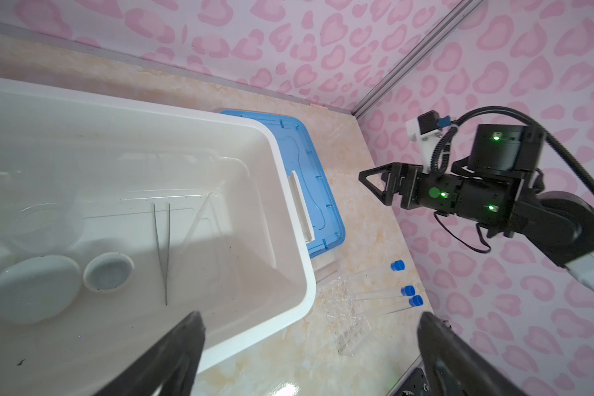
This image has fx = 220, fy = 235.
Right now, the bin near (253, 191) is 26.4 centimetres from the gripper tips.
